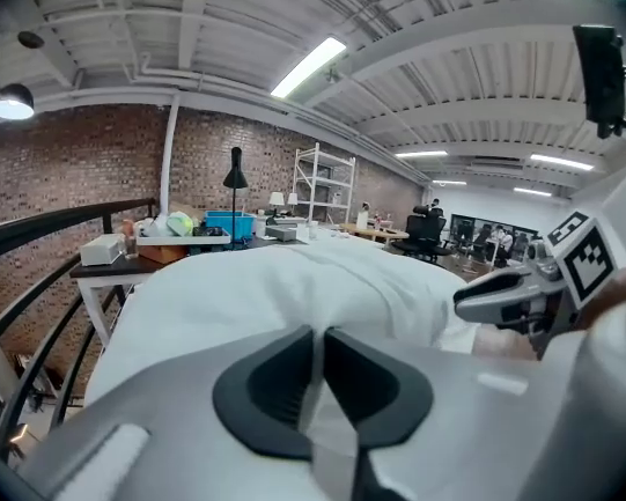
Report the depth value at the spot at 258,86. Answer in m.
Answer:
2.081 m from the camera.
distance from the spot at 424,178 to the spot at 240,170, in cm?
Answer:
Somewhere around 650.8 cm.
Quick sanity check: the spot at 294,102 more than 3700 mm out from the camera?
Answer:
No.
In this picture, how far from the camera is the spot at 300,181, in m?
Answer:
About 3.151 m.
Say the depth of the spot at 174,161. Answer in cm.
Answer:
194.0 cm.
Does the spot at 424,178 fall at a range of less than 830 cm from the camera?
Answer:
Yes.
